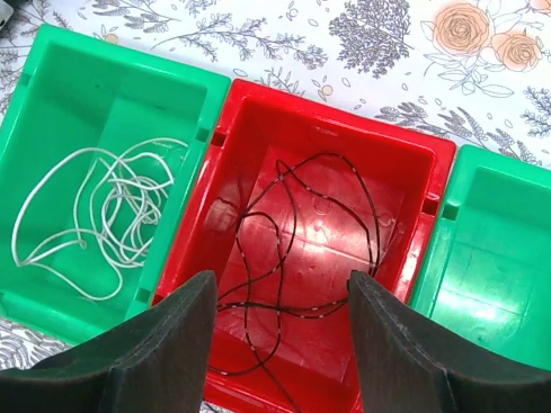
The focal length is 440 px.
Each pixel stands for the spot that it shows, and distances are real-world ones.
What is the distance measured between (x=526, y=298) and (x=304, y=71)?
8.26 inches

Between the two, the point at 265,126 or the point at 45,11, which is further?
the point at 45,11

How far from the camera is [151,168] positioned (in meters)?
0.32

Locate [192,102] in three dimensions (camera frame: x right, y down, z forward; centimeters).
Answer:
(-5.1, -6.3, 27.3)

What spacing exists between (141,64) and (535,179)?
0.691ft

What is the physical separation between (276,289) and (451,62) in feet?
0.64

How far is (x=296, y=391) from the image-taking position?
10.03 inches

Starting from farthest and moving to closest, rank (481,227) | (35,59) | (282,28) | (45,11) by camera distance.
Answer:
(45,11), (282,28), (481,227), (35,59)

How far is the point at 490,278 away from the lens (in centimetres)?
27.3

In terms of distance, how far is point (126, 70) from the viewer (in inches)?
10.20

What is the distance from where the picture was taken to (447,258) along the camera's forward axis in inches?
8.18

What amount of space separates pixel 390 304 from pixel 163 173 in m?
0.23

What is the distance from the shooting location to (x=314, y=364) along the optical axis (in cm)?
27.9

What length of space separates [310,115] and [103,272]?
18.5 centimetres

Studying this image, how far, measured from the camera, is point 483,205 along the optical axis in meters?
0.26

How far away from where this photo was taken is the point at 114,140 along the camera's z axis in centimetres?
32.4

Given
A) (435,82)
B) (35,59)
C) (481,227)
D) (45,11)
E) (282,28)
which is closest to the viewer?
(35,59)

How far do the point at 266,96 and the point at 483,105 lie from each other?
0.516 feet

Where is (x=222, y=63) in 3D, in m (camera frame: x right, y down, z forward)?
(-0.038, -0.103, 0.325)

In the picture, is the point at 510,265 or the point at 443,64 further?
the point at 443,64

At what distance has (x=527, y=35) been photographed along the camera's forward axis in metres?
0.30

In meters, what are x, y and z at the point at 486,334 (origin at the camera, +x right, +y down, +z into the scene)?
(0.132, 0.080, 0.269)

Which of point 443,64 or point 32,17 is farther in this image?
point 32,17
